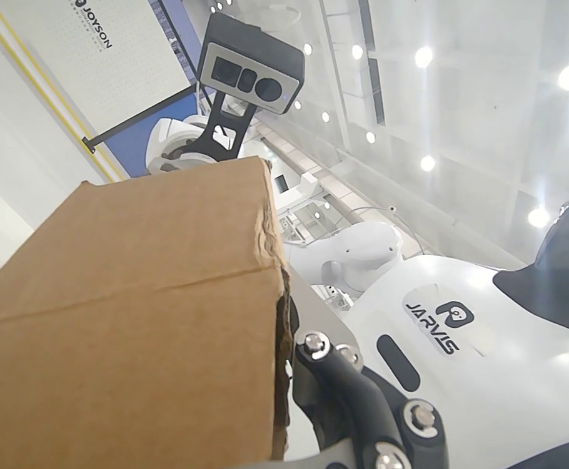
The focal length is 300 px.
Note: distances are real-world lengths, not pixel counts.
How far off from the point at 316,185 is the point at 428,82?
9.702 feet

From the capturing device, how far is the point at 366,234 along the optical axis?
1.649ft

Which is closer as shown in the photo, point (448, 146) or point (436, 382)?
point (436, 382)

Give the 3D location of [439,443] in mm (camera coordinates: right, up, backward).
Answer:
(37, -49, -65)

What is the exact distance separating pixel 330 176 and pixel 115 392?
7.392 metres

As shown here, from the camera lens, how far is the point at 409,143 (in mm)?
5325

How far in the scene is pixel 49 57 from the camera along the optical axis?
2.235 metres

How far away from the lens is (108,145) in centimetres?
267.8

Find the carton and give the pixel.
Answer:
(114, 330)

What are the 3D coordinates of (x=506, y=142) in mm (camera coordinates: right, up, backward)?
(2913, 1218, -3996)

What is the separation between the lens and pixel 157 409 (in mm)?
56

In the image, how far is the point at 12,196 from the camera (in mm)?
1423

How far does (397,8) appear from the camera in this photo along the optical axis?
4489mm

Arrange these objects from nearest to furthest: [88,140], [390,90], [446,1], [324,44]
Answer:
[88,140] < [446,1] < [390,90] < [324,44]

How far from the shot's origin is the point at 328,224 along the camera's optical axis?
709.7cm

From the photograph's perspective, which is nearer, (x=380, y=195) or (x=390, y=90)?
(x=390, y=90)

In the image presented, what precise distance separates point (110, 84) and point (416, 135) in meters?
4.487

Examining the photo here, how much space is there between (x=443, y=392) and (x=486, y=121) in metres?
4.913
